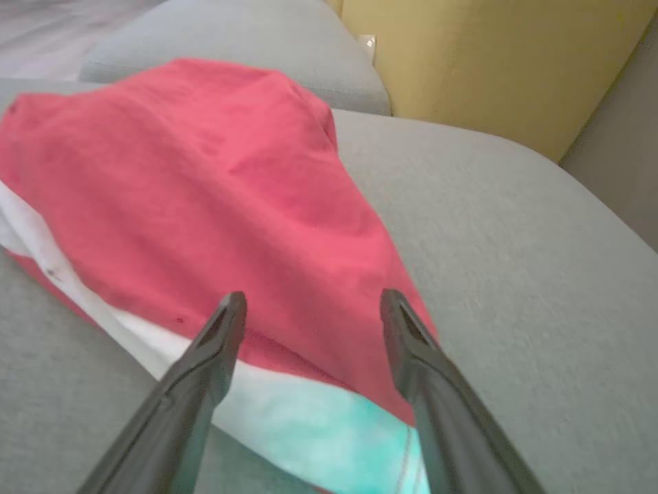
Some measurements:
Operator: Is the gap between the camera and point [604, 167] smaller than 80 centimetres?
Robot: Yes
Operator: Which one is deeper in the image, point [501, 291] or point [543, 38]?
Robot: Point [543, 38]
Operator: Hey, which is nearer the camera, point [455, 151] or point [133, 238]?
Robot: Point [133, 238]
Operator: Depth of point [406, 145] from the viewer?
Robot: About 35.1 centimetres
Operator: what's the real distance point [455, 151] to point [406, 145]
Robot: About 5.9 centimetres
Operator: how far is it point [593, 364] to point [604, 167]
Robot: About 55.2 centimetres
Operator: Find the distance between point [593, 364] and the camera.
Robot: About 18.7 centimetres
